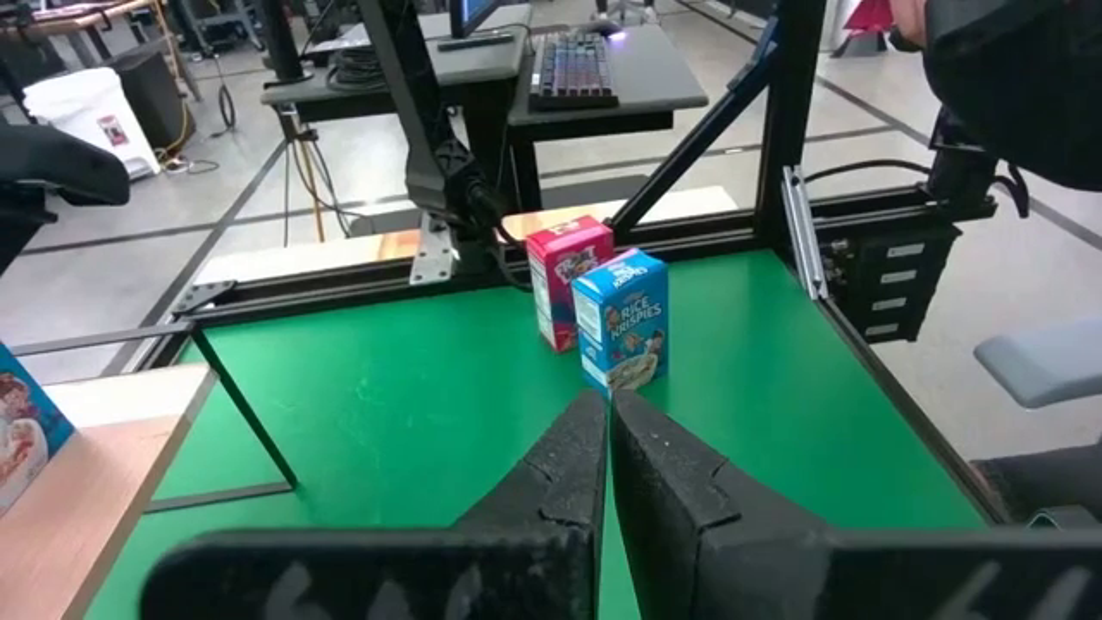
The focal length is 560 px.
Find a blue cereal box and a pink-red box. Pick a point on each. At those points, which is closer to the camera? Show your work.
Blue cereal box: pixel (622, 293), depth ≈ 45.3 cm
Pink-red box: pixel (572, 247), depth ≈ 51.6 cm
Comparison: 45.3 < 51.6
Closer to the camera: blue cereal box
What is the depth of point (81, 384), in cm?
37.9
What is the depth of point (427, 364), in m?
0.583
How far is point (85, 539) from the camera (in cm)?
28.1
